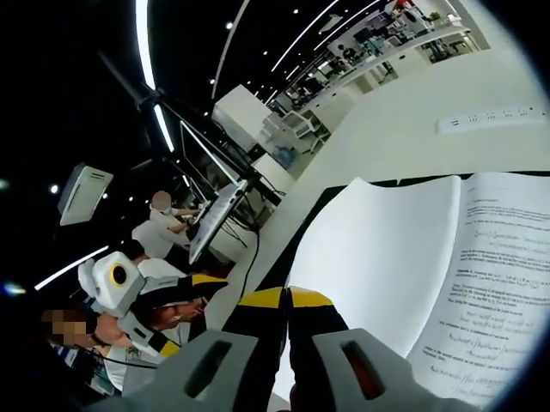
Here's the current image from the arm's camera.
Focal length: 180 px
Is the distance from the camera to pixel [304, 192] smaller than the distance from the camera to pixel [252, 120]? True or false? True
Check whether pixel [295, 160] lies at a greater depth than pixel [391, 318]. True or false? True
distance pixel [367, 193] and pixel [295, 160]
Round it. Around 372 centimetres
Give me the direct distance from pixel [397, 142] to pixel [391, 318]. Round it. Around 32 centimetres
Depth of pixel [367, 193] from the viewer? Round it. Around 26 centimetres
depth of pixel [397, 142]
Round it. Around 29 centimetres
